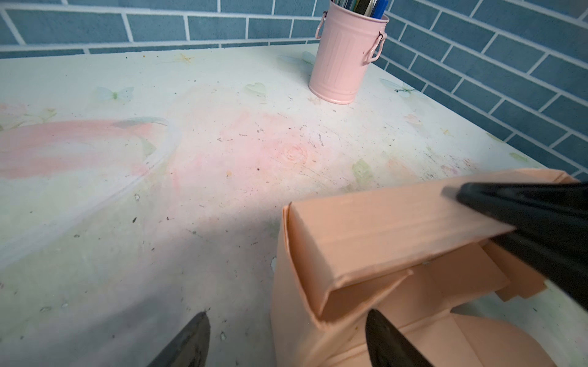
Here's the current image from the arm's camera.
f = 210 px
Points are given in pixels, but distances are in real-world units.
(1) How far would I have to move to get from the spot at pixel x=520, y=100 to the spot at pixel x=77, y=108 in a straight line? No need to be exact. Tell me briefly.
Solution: 79 cm or so.
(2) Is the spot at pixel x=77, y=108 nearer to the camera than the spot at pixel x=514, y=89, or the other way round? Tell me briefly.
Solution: The spot at pixel x=77, y=108, I think.
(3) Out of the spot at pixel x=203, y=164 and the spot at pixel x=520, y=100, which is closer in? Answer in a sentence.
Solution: The spot at pixel x=203, y=164 is the nearer one.
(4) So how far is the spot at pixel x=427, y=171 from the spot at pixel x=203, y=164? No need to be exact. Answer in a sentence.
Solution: I'd say 31 cm.
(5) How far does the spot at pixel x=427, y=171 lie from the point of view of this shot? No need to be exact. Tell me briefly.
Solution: 31 cm, roughly.
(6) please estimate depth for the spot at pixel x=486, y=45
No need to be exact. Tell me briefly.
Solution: Around 46 cm.
